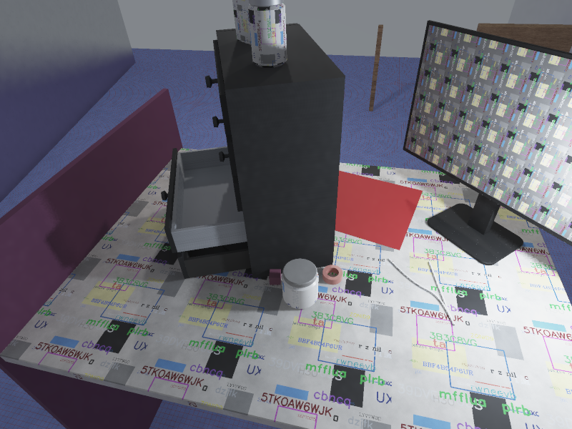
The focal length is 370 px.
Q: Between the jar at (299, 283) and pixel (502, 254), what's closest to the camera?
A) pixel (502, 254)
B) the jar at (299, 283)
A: B) the jar at (299, 283)
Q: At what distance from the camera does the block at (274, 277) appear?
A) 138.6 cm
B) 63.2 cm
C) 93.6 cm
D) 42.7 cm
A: C) 93.6 cm
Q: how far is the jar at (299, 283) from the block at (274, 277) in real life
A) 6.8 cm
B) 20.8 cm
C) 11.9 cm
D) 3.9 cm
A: C) 11.9 cm
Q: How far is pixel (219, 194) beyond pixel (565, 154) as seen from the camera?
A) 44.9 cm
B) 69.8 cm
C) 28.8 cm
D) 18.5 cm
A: C) 28.8 cm
